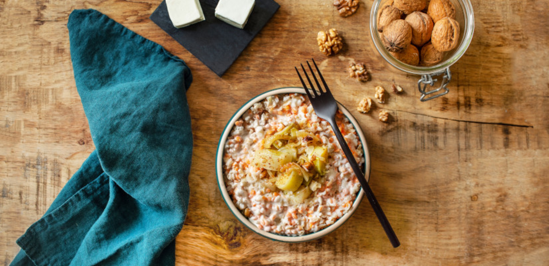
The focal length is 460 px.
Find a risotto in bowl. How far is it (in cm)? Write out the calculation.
Pixel: (289, 167)
Endpoints: (238, 109), (340, 225)
Apparent size = sqrt((340 - 238)^2 + (225 - 109)^2) = 154 px
True size ≈ 15.2 cm
Depth = focal length * true size / apparent size = 460 * 15.2 / 154 = 45.4 cm
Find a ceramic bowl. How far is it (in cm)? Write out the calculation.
Pixel: (241, 215)
Endpoints: (224, 129), (348, 218)
Apparent size = sqrt((348 - 224)^2 + (218 - 129)^2) = 153 px
True size ≈ 15.2 cm
Depth = focal length * true size / apparent size = 460 * 15.2 / 153 = 45.7 cm
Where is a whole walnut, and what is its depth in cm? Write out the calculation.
Pixel: (420, 27)
Endpoints: (417, 11), (422, 44)
Apparent size = sqrt((422 - 417)^2 + (44 - 11)^2) = 33 px
True size ≈ 3.3 cm
Depth = focal length * true size / apparent size = 460 * 3.3 / 33 = 46.0 cm
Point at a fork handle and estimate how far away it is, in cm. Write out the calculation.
Pixel: (365, 186)
Endpoints: (330, 119), (396, 246)
Apparent size = sqrt((396 - 330)^2 + (246 - 119)^2) = 143 px
True size ≈ 13.6 cm
Depth = focal length * true size / apparent size = 460 * 13.6 / 143 = 43.7 cm
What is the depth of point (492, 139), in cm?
50.5
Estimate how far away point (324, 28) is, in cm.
50.6
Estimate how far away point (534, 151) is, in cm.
50.5
